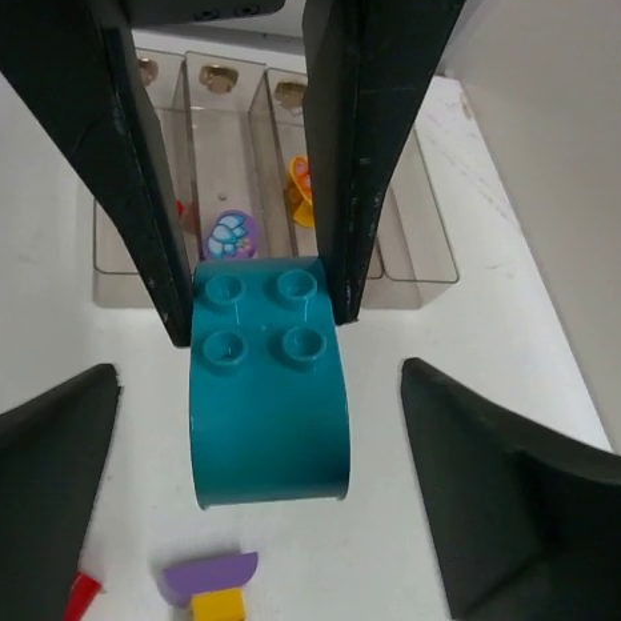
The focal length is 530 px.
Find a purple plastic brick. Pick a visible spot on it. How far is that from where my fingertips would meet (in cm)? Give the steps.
Where the fingertips would meet: at (258, 373), depth: about 14.9 cm
Purple plastic brick: at (219, 573), depth: about 33.5 cm
Ahead = object depth - fingertip depth = 33.5 - 14.9 = 18.6 cm
Right of the fingertips: about -3.2 cm
Down from the fingertips: about 15.3 cm
Total distance = sqrt(ahead^2 + right^2 + down^2) = sqrt(18.6^2 + (-3.2)^2 + 15.3^2) = 24.3 cm
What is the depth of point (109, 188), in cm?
9.7
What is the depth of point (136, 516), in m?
0.362
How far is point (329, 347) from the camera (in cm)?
11.6
